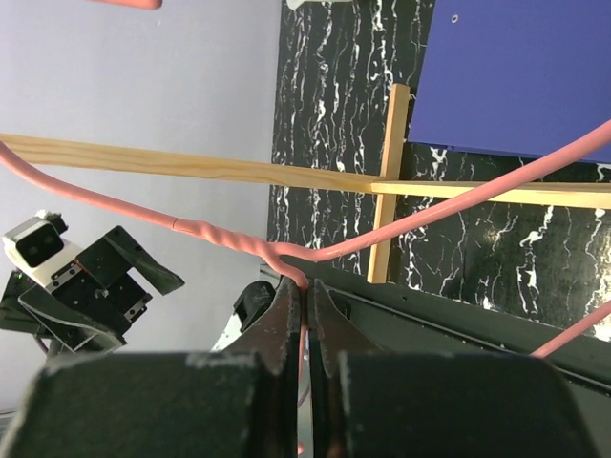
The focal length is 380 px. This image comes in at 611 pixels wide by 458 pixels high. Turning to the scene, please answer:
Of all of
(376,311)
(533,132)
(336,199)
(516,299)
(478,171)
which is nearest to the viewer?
(533,132)

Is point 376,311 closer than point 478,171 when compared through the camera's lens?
No

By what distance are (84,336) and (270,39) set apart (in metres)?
0.813

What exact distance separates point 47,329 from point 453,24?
0.528 metres

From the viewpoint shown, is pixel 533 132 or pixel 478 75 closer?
pixel 533 132

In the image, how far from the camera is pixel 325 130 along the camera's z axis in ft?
2.295

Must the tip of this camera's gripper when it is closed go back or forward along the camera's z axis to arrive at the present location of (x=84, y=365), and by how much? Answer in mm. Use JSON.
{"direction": "back", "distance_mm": 115}

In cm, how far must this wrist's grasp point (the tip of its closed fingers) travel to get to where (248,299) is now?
48.8

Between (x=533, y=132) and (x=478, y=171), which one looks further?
(x=478, y=171)

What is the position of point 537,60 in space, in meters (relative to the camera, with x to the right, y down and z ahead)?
(0.182, -0.138, 0.294)

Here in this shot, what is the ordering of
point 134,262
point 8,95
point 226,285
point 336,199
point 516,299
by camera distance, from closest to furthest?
point 516,299
point 134,262
point 336,199
point 8,95
point 226,285

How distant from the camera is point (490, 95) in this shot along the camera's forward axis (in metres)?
0.322

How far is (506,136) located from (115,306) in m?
0.440

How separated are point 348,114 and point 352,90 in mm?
39

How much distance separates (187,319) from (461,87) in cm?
77.8

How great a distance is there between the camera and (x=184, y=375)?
33 millimetres

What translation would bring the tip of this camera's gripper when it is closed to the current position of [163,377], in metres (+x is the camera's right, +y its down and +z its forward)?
(-0.011, -0.007, -0.116)

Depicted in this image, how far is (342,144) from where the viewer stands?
64.7 cm

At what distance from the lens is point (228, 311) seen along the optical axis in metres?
0.937

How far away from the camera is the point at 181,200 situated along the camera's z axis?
2.832 feet

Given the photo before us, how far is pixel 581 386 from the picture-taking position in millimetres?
309

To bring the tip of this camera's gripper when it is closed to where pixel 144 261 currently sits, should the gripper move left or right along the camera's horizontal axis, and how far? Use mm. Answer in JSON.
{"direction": "left", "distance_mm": 187}

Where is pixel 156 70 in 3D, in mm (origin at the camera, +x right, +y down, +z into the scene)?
(-338, -360, 818)

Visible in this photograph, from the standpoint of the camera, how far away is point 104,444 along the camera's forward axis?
0.030 m

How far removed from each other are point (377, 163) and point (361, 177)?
0.277ft

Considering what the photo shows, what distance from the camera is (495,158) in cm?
38.8

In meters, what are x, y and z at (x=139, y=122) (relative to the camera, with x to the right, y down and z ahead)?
(-0.371, -0.242, 0.812)
